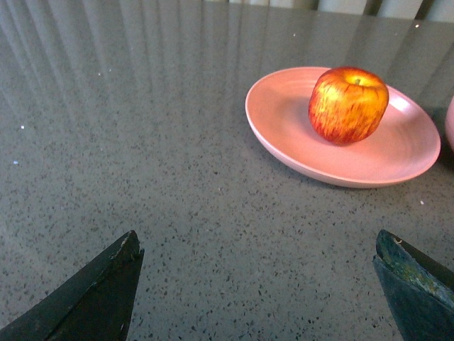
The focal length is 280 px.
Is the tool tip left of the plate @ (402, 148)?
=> Yes.
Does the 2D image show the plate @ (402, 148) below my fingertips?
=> No.
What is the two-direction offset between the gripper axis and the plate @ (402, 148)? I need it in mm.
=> Shift 171 millimetres to the right and 52 millimetres down.
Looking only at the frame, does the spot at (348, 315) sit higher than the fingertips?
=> No.
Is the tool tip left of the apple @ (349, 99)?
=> Yes.
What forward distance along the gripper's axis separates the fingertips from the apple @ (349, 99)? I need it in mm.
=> I'd say 169 millimetres.
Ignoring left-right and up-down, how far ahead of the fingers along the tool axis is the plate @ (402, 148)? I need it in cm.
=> Roughly 18.4 centimetres.
